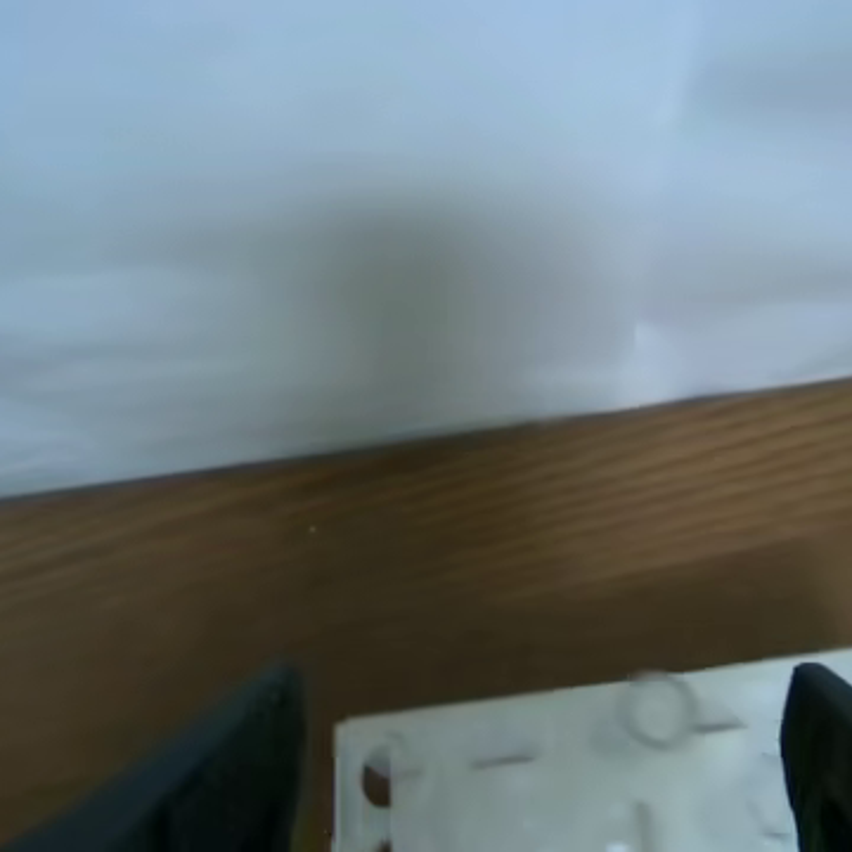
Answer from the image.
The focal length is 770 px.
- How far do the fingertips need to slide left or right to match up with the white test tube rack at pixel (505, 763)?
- Looks like 1.3 centimeters left.
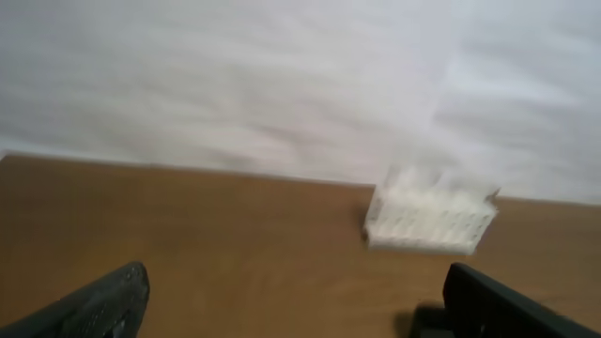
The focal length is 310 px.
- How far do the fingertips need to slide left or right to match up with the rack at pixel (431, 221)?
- Looks like 19.3 centimeters right.
